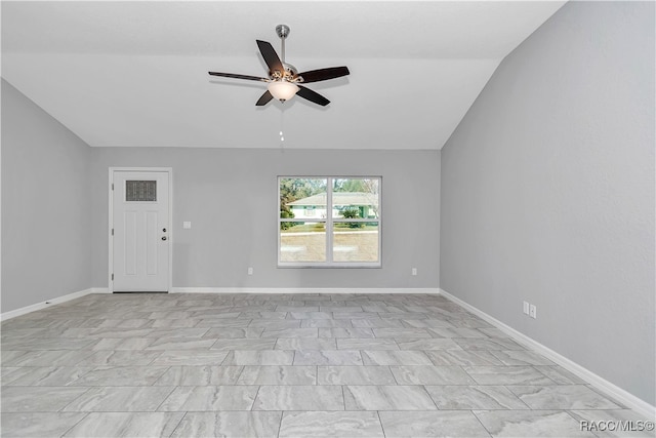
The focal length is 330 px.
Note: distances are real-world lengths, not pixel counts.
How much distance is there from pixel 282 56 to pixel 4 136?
365cm

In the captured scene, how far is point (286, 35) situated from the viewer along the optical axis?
10.4 ft

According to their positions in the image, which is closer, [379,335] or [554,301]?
[554,301]

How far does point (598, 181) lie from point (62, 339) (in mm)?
5052

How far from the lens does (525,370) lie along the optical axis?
265 centimetres

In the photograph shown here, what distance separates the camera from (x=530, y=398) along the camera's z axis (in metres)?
2.24

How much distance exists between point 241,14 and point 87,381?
3315mm

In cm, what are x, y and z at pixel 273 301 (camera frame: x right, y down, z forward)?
(-85, 127, 504)

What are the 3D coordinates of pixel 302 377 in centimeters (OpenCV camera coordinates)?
(-19, 123, 252)

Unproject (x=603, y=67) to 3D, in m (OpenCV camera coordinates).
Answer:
(2.00, -1.10, 2.37)

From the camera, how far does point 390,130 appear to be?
5.15 meters

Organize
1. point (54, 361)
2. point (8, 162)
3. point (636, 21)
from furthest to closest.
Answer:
point (8, 162), point (54, 361), point (636, 21)

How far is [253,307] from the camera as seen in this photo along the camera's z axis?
4.66 metres

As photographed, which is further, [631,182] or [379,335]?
[379,335]

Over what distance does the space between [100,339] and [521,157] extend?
4719 mm

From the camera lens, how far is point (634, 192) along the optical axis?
83.7 inches

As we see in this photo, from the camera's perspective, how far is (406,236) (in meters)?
5.66

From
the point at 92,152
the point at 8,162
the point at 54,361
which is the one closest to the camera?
the point at 54,361

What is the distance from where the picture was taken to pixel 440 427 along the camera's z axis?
193 centimetres

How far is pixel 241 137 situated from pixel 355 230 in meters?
2.46

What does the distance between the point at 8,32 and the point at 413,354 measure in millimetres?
5122

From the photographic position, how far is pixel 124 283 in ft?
18.2

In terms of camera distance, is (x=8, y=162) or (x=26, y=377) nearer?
(x=26, y=377)
